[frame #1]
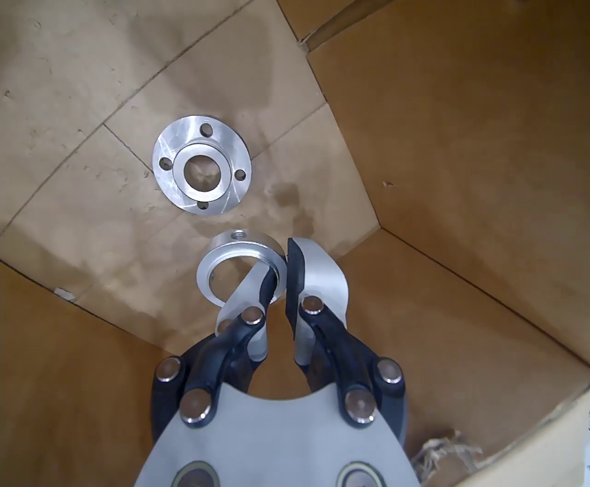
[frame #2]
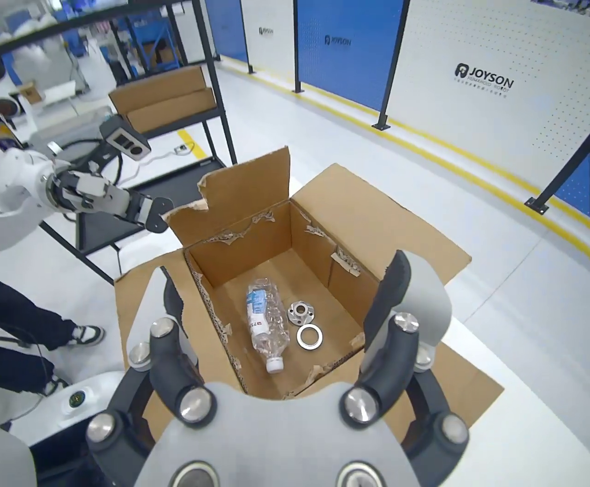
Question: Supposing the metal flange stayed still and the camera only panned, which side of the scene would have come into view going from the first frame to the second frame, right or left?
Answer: left

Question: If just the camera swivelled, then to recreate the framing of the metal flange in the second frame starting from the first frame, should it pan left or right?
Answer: left

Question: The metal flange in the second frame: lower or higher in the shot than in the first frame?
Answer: lower

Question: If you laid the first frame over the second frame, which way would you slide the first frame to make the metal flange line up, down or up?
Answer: down

